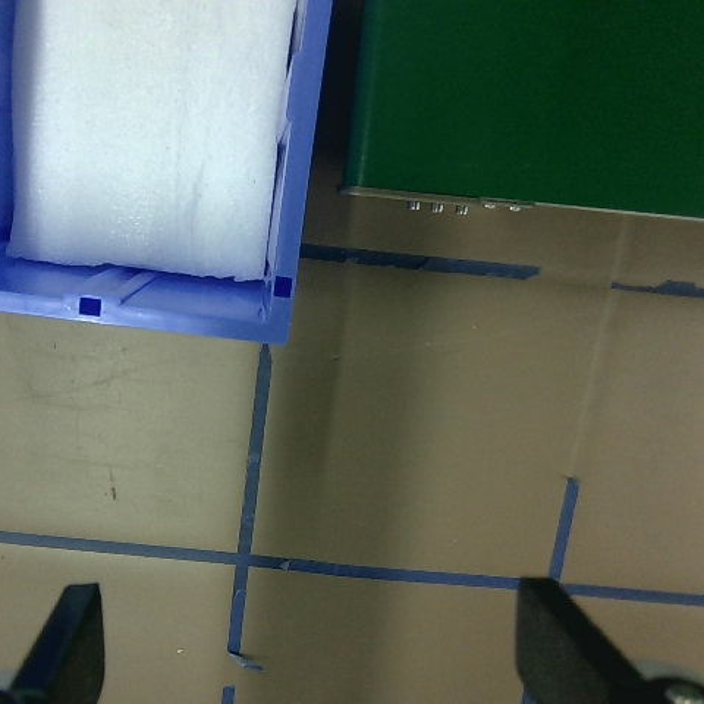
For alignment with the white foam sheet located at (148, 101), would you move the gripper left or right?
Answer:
It's left for the white foam sheet located at (148, 101).
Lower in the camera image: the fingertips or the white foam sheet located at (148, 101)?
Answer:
The fingertips are lower in the camera image.
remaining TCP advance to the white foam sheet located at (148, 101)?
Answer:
The white foam sheet located at (148, 101): 279 mm.
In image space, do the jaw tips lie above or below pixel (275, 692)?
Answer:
The jaw tips appear above pixel (275, 692) in the camera image.
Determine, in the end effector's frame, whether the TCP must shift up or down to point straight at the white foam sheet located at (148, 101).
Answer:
To aim directly at the white foam sheet located at (148, 101), the end effector must shift, in its own frame, up.
